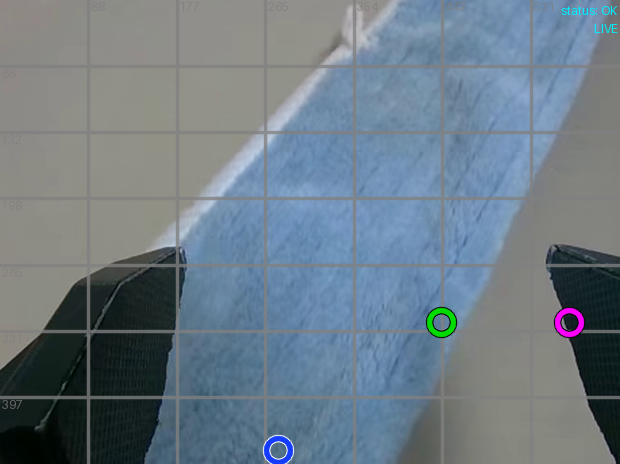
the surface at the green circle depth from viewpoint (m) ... 0.152
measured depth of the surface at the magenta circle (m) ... 0.098
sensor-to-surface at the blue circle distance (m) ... 0.132
